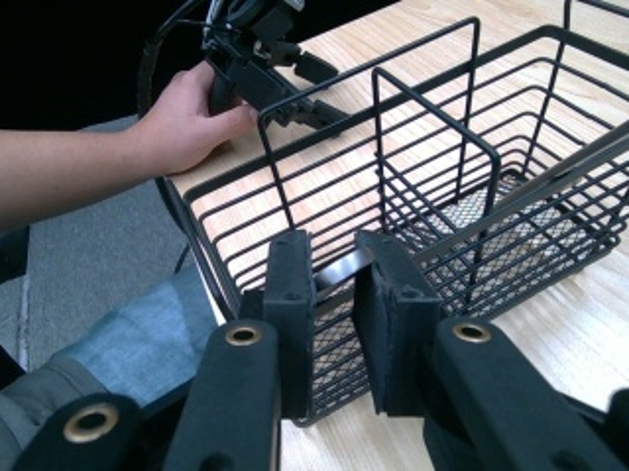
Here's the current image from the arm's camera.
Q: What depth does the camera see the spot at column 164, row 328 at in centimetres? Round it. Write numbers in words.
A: Thirty-seven centimetres
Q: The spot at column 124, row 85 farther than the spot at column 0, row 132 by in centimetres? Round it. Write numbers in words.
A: Ninety-one centimetres
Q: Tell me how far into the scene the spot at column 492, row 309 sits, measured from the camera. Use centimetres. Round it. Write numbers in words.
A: Twenty-three centimetres
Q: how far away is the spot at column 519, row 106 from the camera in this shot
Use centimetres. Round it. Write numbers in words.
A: Thirty-seven centimetres
